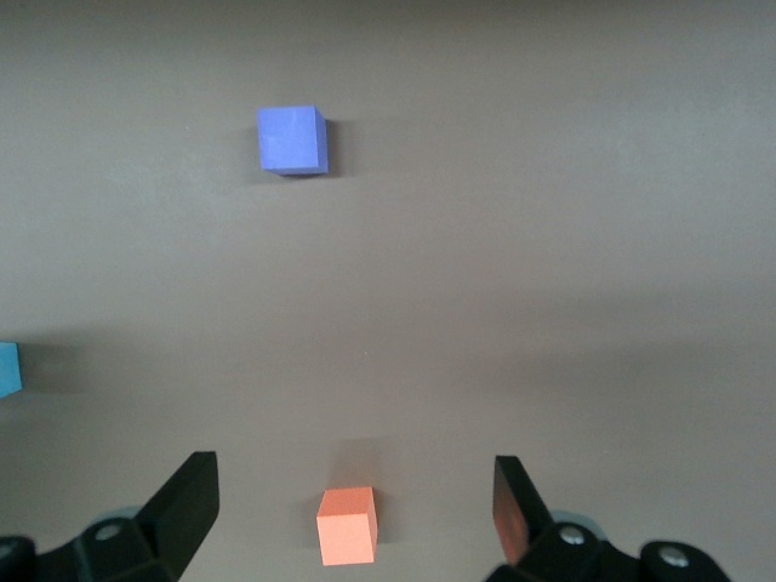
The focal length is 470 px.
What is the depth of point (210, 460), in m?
0.142
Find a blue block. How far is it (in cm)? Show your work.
Pixel: (7, 367)
Endpoints: (11, 342), (11, 394)
Apparent span = 394 − 342 = 52 px
Real span ≈ 6.4 cm
Distance = focal length × real span ÷ apparent span = 470 × 6.4 ÷ 52 = 57.8 cm
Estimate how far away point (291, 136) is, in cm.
47.2
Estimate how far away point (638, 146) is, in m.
0.519
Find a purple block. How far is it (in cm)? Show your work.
Pixel: (291, 140)
Endpoints: (259, 142), (328, 139)
Apparent span = √((328 − 259)² + (142 − 139)²) = 69 px
Real span ≈ 7.4 cm
Distance = focal length × real span ÷ apparent span = 470 × 7.4 ÷ 69 = 50.4 cm
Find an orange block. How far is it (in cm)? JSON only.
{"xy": [347, 525], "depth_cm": 53.8}
